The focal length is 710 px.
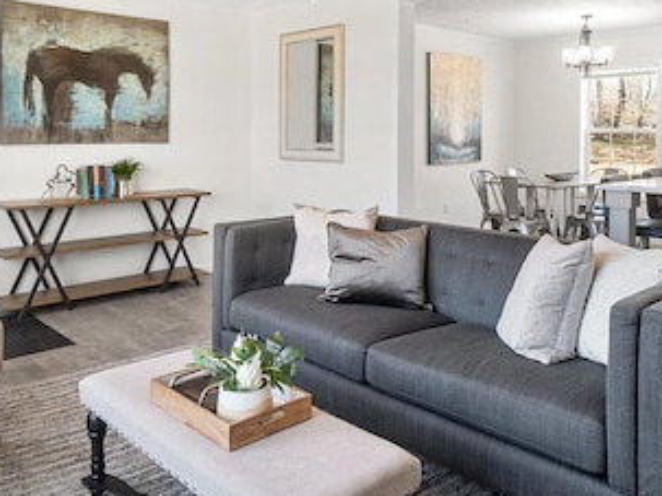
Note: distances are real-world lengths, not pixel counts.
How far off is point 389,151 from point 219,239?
2139mm

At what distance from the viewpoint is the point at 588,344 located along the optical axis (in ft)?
7.89

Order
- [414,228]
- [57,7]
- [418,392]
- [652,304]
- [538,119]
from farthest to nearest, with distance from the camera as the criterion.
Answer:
[538,119] → [57,7] → [414,228] → [418,392] → [652,304]

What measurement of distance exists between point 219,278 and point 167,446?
163 cm

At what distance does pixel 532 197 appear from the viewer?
670cm

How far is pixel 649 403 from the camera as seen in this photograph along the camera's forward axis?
72.8 inches

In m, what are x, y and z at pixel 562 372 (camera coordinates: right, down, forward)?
(0.74, 0.39, 2.30)

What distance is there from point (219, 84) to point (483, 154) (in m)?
3.75

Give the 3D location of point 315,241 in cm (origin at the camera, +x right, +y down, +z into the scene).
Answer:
(-8, -4, 359)

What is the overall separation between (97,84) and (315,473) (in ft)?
14.9

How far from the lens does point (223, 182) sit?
6.47 meters

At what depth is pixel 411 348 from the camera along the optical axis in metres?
2.63

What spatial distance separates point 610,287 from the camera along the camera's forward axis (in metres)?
2.42

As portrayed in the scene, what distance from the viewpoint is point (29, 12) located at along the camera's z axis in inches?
201

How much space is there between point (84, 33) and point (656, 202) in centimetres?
463

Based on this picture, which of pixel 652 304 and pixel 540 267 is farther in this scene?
pixel 540 267

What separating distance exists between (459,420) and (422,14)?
5.55 m

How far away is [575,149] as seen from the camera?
8.50 metres

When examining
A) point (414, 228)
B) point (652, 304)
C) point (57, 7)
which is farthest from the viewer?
point (57, 7)

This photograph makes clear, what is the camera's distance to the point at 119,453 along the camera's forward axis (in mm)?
2886

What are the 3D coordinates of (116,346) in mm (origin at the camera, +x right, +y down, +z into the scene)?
(-1289, 583, 4348)

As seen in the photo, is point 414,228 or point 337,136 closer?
point 414,228

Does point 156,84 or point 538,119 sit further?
point 538,119
